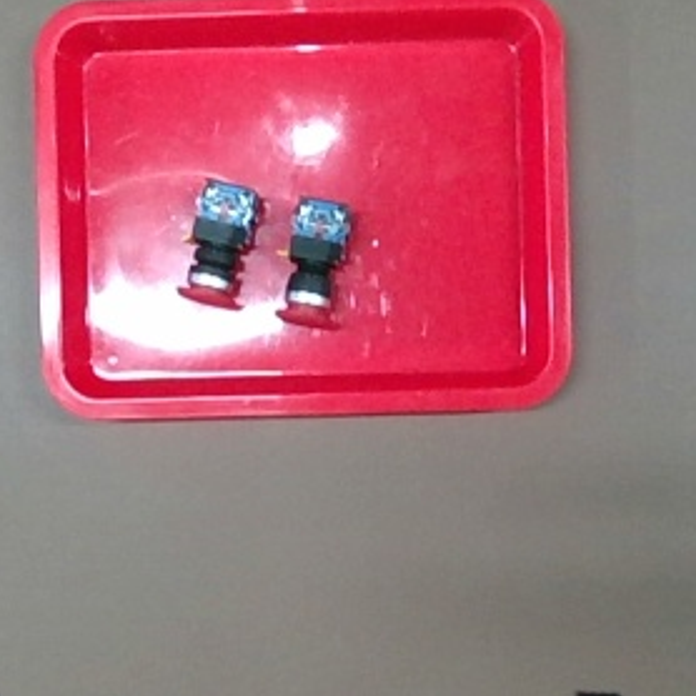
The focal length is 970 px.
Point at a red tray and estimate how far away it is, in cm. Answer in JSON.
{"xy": [409, 106], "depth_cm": 63.4}
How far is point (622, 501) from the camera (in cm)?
63.4
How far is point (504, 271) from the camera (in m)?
0.635
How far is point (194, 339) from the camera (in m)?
0.638
